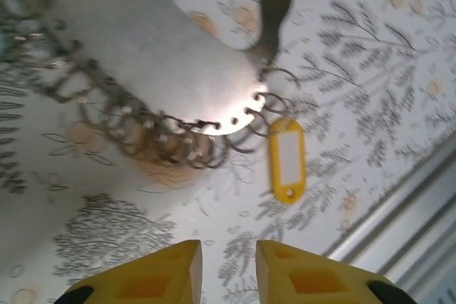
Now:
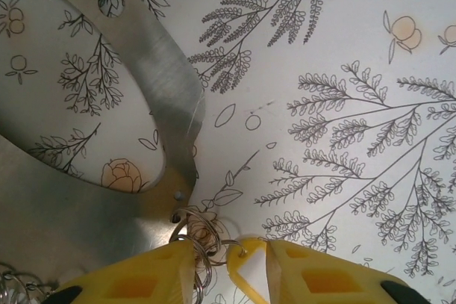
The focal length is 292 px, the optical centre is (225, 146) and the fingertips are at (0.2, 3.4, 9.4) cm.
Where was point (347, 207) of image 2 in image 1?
[341, 101]
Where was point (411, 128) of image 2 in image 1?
[386, 58]
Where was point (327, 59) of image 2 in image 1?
out of view
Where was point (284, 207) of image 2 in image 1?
[304, 89]
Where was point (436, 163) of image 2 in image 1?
[395, 87]
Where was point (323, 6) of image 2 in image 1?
out of view
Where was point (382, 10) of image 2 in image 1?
out of view
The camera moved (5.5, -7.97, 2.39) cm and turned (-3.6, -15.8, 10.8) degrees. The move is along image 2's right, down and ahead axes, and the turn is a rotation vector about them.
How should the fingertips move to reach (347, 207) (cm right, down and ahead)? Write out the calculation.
Match in image 1: (341, 101)
Lens distortion: small
With the camera's turn undone = (341, 101) rotated by (3.6, 15.8, -10.8) degrees = (436, 39)
Parallax in y = 39 - 207 = -168 px
Pixels from centre = 39 - 146 = -107 px
Depth = (focal length * move down - pixels from centre * move ahead) / parallax = (292 * (-7.97) - (-107) * 2.39) / (-168) = (-2327.24 - (-255.73)) / (-168) = -2071.51 / (-168) = 12.3 cm
Right of the camera = (x - centre x) * depth / focal length = (347 - 225) * 12.3 / 292 = 5.1 cm
Down from the camera = (y - centre y) * depth / focal length = (207 - 146) * 12.3 / 292 = 2.6 cm
Offset = (right, down, depth) - fingertips = (5.1, 2.6, 12.3) - (0.2, 3.4, 9.4) = (4.9, -0.8, 2.9) cm
Between the fingers? no
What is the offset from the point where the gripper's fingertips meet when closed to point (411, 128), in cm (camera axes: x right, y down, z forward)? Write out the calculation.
Match in image 1: (386, 58)
Lens distortion: small
With the camera's turn undone = (386, 58) rotated by (3.6, 15.8, -10.8) degrees = (491, -30)
Parallax in y = -30 - 128 = -158 px
Pixels from centre = -30 - 146 = -176 px
Depth = (focal length * move down - pixels from centre * move ahead) / parallax = (292 * (-7.97) - (-176) * 2.39) / (-158) = (-2327.24 - (-420.64)) / (-158) = -1906.6 / (-158) = 12.1 cm
Right of the camera = (x - centre x) * depth / focal length = (411 - 225) * 12.1 / 292 = 7.7 cm
Down from the camera = (y - centre y) * depth / focal length = (128 - 146) * 12.1 / 292 = -0.7 cm
Offset = (right, down, depth) - fingertips = (7.7, -0.7, 12.1) - (0.2, 3.4, 9.4) = (7.5, -4.1, 2.7) cm
Between the fingers? no
